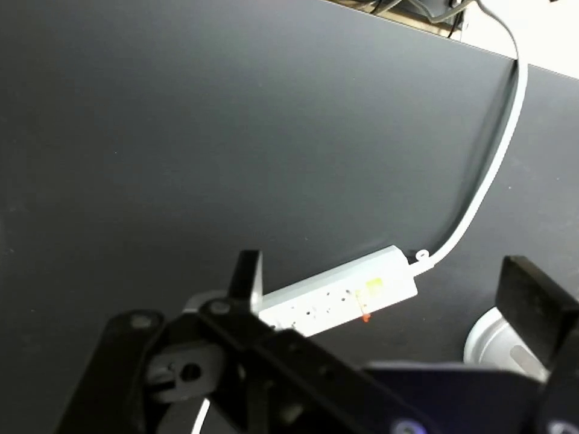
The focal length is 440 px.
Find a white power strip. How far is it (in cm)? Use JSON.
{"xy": [338, 296], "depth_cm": 49.0}
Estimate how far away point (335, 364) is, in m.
0.088
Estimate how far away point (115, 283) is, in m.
0.493
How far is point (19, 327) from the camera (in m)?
0.498
